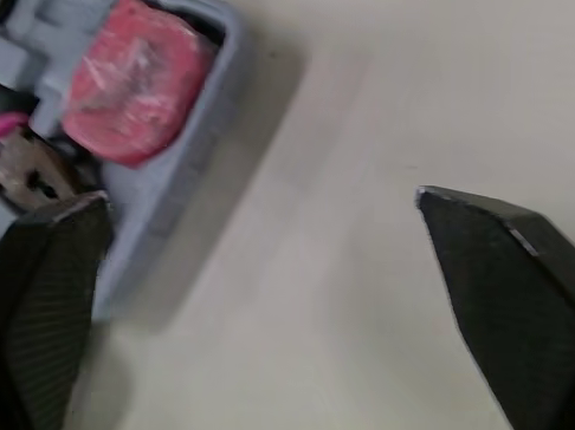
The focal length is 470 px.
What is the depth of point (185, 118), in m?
0.154
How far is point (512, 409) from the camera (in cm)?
7.1
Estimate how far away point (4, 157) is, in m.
0.192
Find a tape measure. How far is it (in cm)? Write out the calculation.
Location: (136, 77)
Edge pixels: (100, 156), (171, 14)
Apparent span = sqrt((171 - 100)**2 + (156 - 14)**2) = 159 px
Physical span ~ 5.5 cm
Depth = focal length * physical span / apparent span = 470 * 5.5 / 159 = 16.3 cm
